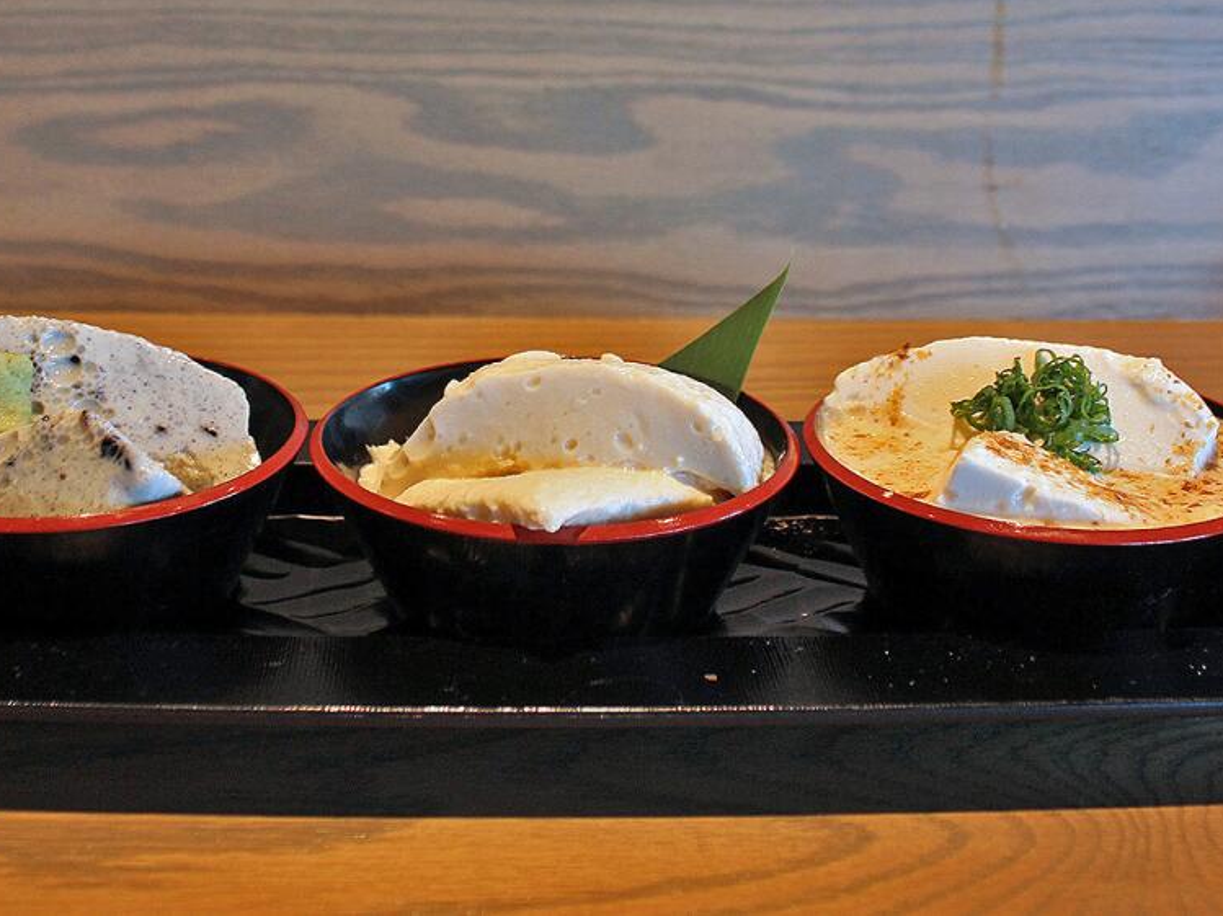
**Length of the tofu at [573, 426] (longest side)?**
close to 3.1 inches

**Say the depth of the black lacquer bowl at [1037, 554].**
It's about 16.2 inches away.

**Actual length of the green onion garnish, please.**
Estimated 1.4 inches.

